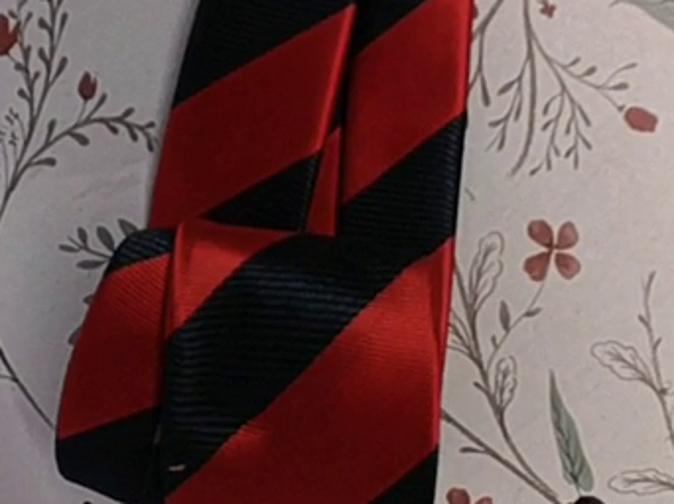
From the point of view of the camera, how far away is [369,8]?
13.6cm

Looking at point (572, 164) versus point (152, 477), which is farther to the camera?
point (572, 164)

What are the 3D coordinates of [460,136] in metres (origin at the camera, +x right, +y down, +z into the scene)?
(0.026, -0.024, 0.137)

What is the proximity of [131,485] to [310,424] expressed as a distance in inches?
1.42

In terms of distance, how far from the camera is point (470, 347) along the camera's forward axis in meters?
0.143

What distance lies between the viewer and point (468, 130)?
0.465ft

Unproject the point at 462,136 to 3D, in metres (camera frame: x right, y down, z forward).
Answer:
(0.026, -0.024, 0.138)

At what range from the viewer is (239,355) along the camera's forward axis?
10.3 cm

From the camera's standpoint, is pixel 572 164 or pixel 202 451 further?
pixel 572 164

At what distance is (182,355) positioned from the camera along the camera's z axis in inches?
4.06

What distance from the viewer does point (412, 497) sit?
4.03 inches

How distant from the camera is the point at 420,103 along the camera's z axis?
0.137 meters

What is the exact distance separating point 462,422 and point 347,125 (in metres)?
0.069

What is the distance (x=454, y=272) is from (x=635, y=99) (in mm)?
57

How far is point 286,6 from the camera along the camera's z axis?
0.133 m

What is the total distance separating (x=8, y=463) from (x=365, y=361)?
0.106 m

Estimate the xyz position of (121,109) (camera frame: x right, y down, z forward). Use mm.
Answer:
(-49, -33, 147)

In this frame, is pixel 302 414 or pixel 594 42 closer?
pixel 302 414

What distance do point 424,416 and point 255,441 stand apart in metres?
0.027

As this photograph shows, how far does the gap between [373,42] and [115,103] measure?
0.061 m

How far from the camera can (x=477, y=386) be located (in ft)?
0.469
